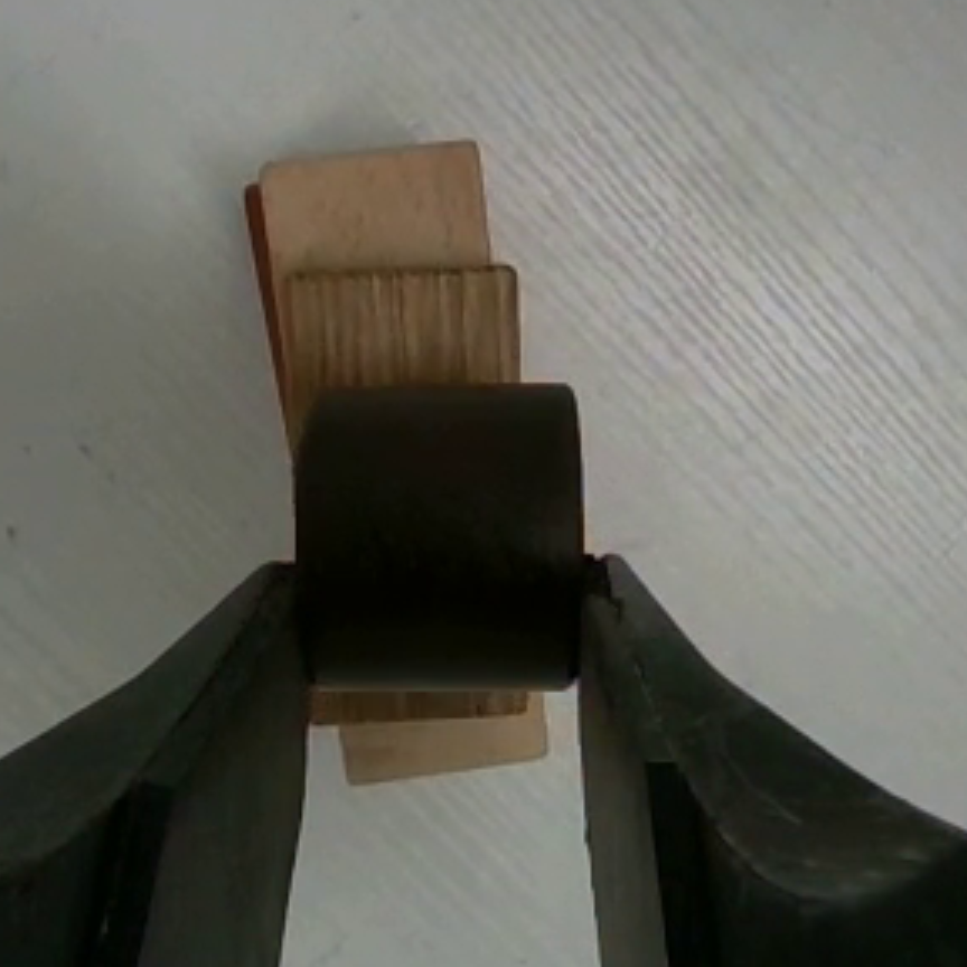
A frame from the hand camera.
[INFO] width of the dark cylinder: 3.0 cm
